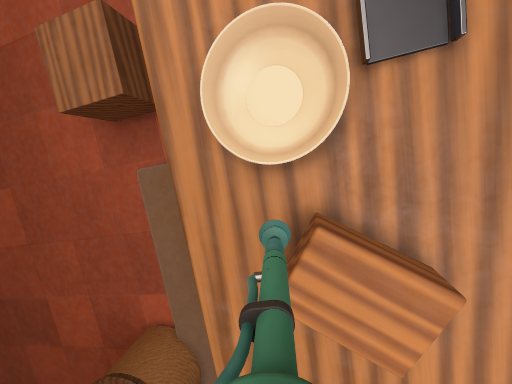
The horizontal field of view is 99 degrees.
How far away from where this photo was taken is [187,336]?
159.3 cm

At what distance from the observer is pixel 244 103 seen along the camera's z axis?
0.393 m

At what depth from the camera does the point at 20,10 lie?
1.514 metres

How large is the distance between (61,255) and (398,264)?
2.417 metres

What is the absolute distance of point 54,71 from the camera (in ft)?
3.657

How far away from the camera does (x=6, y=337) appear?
86.76 inches

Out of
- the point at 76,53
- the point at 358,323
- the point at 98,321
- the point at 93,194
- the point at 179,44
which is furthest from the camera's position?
the point at 98,321

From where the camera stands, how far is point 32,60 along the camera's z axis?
61.53 inches

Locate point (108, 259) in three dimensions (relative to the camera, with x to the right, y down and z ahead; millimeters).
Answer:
(-1160, 531, 1726)

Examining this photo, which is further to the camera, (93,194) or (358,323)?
(93,194)

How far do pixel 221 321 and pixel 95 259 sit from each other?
176.3 cm

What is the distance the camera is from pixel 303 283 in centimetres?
34.0

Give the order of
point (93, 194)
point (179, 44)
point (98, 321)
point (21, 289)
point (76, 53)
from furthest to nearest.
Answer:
point (21, 289)
point (98, 321)
point (93, 194)
point (76, 53)
point (179, 44)

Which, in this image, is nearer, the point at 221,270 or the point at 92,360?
the point at 221,270

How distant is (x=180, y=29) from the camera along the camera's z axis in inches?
15.91

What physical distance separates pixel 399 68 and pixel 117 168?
1.717 m

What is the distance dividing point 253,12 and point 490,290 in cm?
58.3

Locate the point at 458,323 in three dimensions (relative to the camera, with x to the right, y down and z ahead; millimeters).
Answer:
(355, 231, 385)

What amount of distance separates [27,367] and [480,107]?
375.6 cm

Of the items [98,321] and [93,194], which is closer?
[93,194]

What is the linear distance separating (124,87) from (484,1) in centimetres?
124.5

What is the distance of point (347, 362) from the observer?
44.5 centimetres

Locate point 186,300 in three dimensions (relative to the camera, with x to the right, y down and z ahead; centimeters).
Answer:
(-48.8, 76.1, 153.9)
